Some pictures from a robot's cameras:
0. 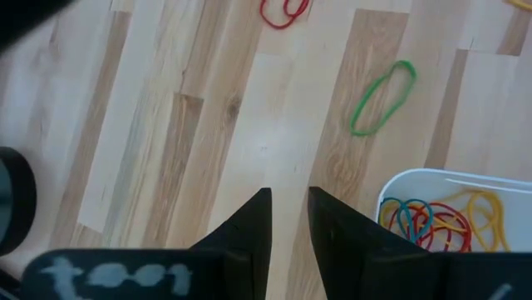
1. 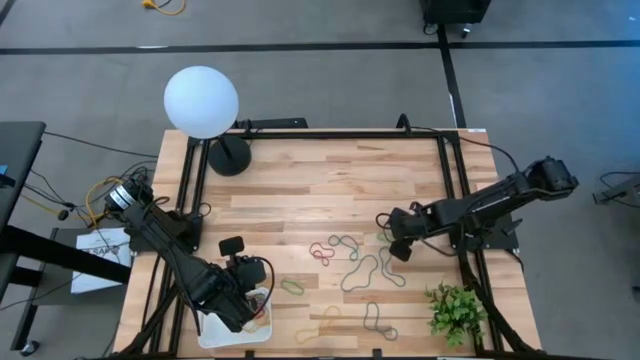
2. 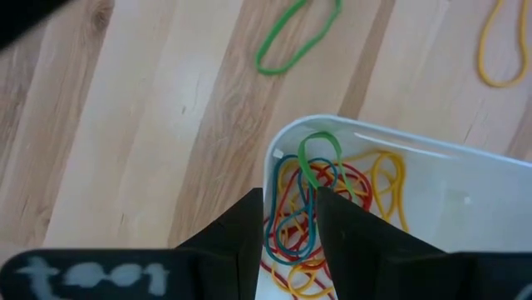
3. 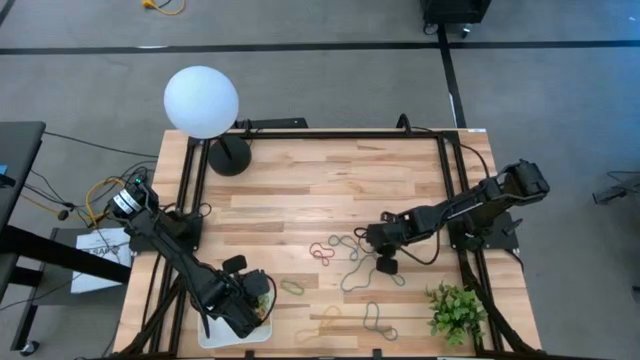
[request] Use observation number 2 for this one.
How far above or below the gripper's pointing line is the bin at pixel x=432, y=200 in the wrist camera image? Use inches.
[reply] down 1.6 inches
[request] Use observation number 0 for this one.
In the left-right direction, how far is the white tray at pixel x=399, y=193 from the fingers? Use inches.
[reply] right 4.0 inches
